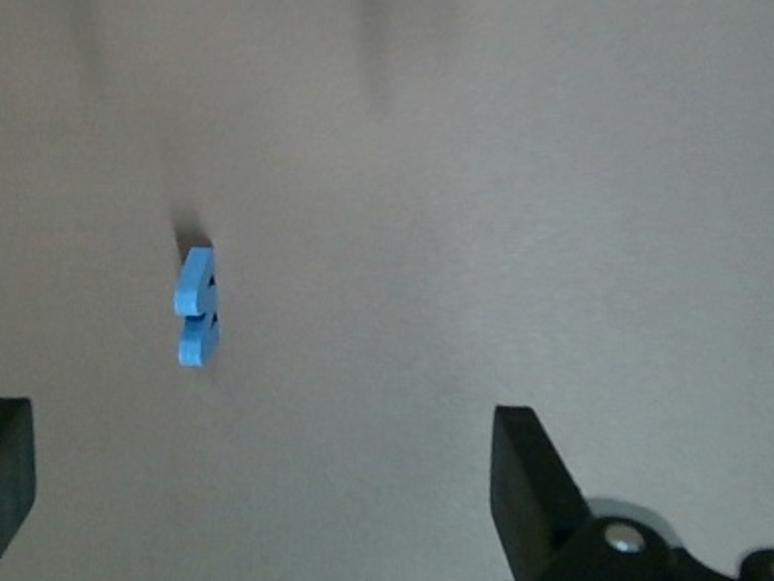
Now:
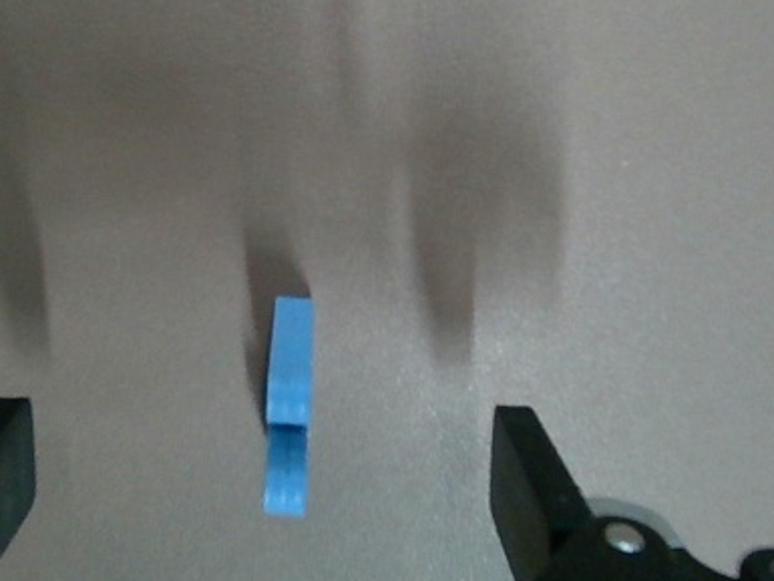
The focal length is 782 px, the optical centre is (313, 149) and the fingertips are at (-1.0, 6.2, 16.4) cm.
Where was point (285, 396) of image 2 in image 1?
[185, 299]
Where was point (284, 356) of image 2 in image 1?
[188, 278]
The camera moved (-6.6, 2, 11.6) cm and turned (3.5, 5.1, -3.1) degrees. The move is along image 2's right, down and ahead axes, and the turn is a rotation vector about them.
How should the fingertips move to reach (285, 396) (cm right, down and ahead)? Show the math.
In image 1: (185, 299)
Lens distortion: small
Corrected for the turn = (185, 299) rotated by (-3.5, -5.1, 3.1) degrees = (100, 343)
Parallax in x = 100 - 285 = -185 px
Pixels from centre = 100 - 313 = -213 px
Depth = (focal length × move right - pixels from centre × move ahead) / parallax = (782 × (-6.6) - (-213) × 11.6) / (-185) = (-5161.2 - (-2470.8)) / (-185) = -2690.4 / (-185) = 14.5 cm
Right of the camera = (x - centre x) × depth / focal length = (285 - 313) × 14.5 / 782 = -0.5 cm
Down from the camera = (y - centre y) × depth / focal length = (396 - 149) × 14.5 / 782 = 4.6 cm
From the fingertips = (right, down, depth) - fingertips = (-0.5, 4.6, 14.5) - (-1.0, 6.2, 16.4) = (0.5, -1.6, -1.9) cm
Would closing now pinch that exact spot? maybe
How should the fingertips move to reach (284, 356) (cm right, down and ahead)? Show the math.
In image 1: (188, 278)
Lens distortion: small
Corrected for the turn = (188, 278) rotated by (-3.5, -5.1, 3.1) degrees = (105, 321)
Parallax in x = 105 - 284 = -179 px
Pixels from centre = 105 - 313 = -208 px
Depth = (focal length × move right - pixels from centre × move ahead) / parallax = (782 × (-6.6) - (-208) × 11.6) / (-179) = (-5161.2 - (-2412.8)) / (-179) = -2748.4 / (-179) = 15.4 cm
Right of the camera = (x - centre x) × depth / focal length = (284 - 313) × 15.4 / 782 = -0.6 cm
Down from the camera = (y - centre y) × depth / focal length = (356 - 149) × 15.4 / 782 = 4.1 cm
From the fingertips = (right, down, depth) - fingertips = (-0.6, 4.1, 15.4) - (-1.0, 6.2, 16.4) = (0.4, -2.1, -1.0) cm
Would closing now pinch that exact spot? no
